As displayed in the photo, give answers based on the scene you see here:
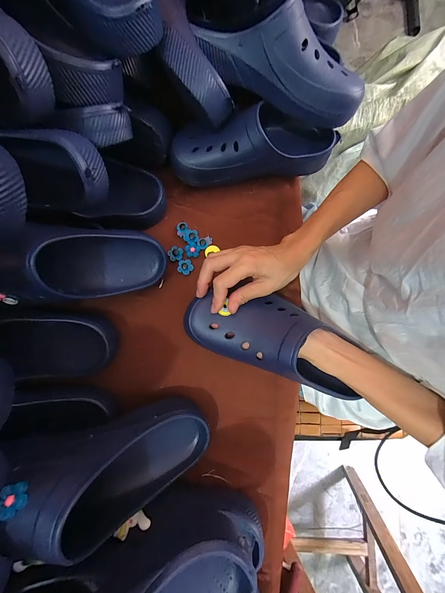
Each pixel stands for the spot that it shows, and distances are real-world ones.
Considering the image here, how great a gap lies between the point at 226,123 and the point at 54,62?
20.9 cm

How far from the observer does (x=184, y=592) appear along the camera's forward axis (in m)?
0.207

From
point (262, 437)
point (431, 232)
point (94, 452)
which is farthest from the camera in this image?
point (262, 437)

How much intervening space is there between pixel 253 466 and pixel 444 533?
3.929 ft

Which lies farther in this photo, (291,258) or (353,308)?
(353,308)

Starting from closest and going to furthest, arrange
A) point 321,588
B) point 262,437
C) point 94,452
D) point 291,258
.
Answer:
point 94,452 → point 291,258 → point 262,437 → point 321,588

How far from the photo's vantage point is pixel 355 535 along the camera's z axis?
779mm

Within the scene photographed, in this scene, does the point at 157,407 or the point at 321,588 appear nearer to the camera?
the point at 157,407

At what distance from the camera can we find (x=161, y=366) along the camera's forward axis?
1.225ft

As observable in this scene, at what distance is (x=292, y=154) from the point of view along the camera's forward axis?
37.7 cm

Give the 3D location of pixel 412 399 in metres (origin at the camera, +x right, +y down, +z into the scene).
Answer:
(0.227, 0.123, 0.292)

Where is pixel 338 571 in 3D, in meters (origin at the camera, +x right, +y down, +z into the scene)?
(0.431, 1.022, 0.913)

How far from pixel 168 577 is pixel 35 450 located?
170 millimetres

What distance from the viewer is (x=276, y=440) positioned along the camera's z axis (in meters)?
0.362

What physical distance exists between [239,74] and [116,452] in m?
0.488

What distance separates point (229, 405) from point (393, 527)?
1091mm

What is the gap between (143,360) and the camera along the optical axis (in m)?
0.371

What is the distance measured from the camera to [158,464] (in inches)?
12.24

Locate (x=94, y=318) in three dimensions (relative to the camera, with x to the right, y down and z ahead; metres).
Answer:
(-0.191, 0.032, 0.366)

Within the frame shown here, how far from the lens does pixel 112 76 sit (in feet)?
0.916

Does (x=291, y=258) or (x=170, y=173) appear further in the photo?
(x=170, y=173)

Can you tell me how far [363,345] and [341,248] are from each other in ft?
0.617

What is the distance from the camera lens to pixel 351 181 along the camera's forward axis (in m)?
0.348
